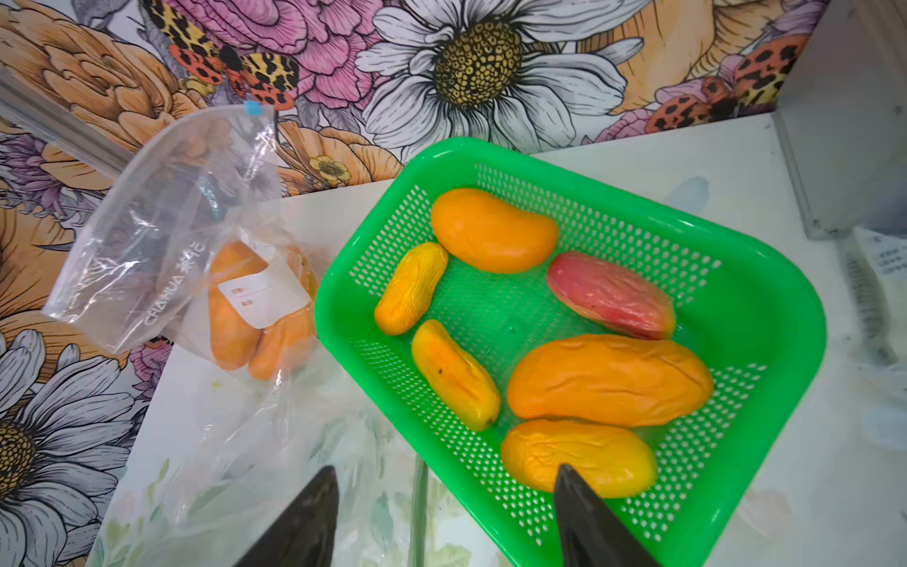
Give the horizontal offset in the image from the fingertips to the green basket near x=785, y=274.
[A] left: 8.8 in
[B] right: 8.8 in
[B]
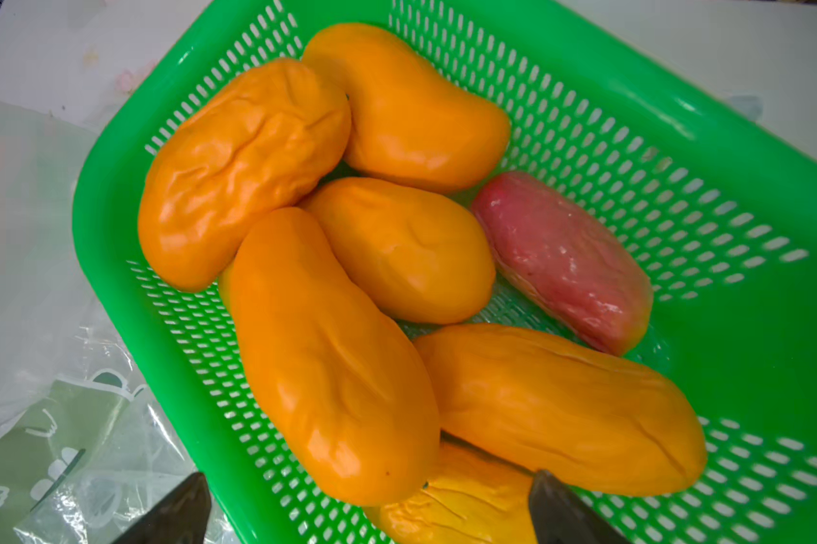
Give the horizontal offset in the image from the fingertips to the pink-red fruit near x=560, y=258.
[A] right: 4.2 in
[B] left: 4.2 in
[A]
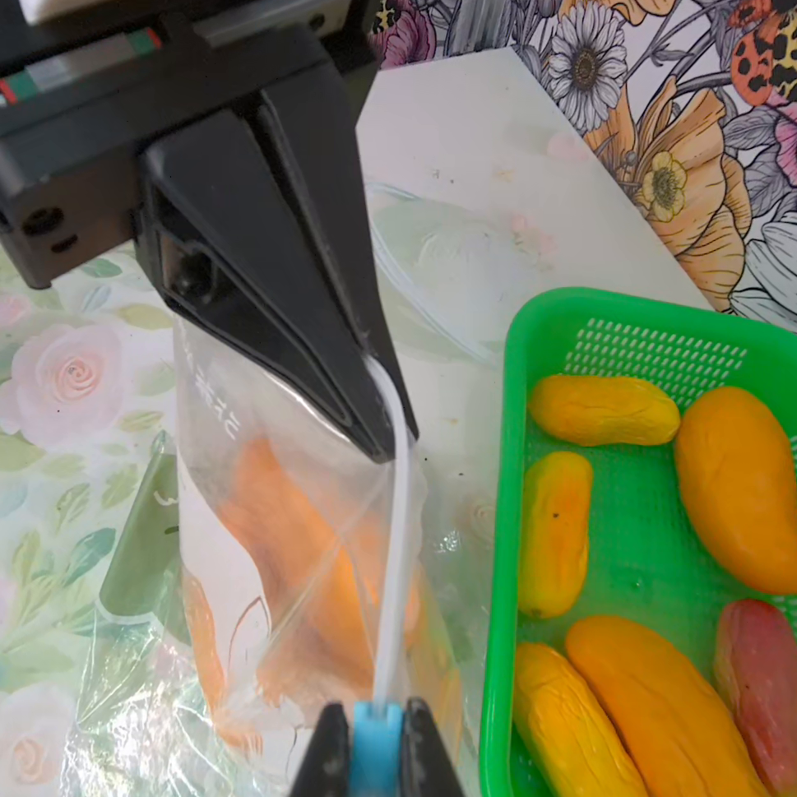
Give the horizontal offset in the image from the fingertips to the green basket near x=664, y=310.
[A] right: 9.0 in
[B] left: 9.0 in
[A]
